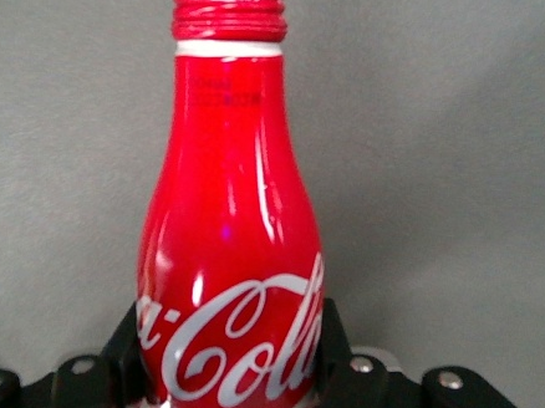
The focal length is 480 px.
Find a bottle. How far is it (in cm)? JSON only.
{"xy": [232, 268], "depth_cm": 10.5}
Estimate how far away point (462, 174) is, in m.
0.179
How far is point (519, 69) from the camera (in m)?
0.171
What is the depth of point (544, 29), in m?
0.168
